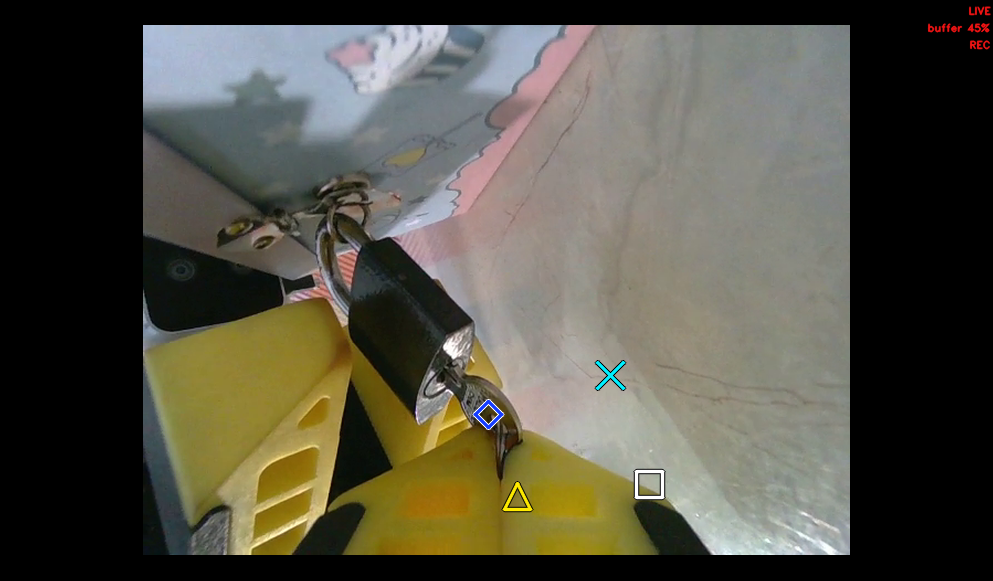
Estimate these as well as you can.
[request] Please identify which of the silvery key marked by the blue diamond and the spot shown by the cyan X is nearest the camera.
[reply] the silvery key marked by the blue diamond
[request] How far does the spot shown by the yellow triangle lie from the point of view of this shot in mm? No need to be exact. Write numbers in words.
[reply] sixty-five millimetres
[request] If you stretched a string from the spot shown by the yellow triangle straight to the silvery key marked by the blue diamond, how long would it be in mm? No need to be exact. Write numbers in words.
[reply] twenty-two millimetres
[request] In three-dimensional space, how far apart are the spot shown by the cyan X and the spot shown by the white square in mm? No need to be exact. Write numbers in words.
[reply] twenty-nine millimetres
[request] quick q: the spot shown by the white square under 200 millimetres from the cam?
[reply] yes
